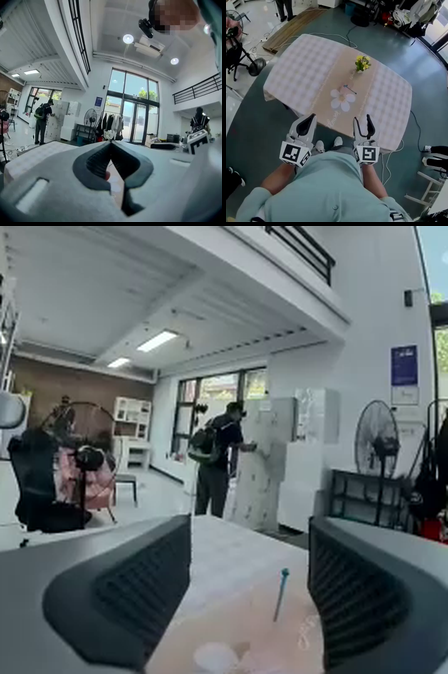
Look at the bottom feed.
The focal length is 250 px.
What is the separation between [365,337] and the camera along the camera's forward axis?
2560 mm

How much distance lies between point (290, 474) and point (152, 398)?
440.7 cm

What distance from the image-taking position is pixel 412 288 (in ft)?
6.652

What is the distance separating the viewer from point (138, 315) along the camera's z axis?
129.11 inches

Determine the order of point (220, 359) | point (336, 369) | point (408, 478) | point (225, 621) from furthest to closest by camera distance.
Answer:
1. point (220, 359)
2. point (336, 369)
3. point (408, 478)
4. point (225, 621)

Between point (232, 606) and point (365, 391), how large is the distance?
2.857 meters

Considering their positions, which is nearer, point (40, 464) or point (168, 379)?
point (40, 464)

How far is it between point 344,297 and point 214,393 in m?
3.364

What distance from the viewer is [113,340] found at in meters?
4.331

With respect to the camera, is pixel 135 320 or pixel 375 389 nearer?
pixel 375 389

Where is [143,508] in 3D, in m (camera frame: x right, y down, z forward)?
(-1.241, 0.925, 3.917)

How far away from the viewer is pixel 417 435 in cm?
216.3

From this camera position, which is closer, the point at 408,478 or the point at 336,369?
the point at 408,478

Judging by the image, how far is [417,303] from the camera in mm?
2019

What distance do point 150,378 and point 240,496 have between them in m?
3.821

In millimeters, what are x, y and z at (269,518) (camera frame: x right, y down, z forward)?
(566, 894, 3227)

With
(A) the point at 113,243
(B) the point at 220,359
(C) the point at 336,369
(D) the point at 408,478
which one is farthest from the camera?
(B) the point at 220,359

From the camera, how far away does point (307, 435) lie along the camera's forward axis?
2879 millimetres

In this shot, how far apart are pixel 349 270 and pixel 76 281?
3592mm

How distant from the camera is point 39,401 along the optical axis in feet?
16.348

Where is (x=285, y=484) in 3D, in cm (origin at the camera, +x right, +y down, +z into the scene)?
(71.3, 42.3, 290.4)

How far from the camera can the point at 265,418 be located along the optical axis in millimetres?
3295

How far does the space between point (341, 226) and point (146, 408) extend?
5.436 m
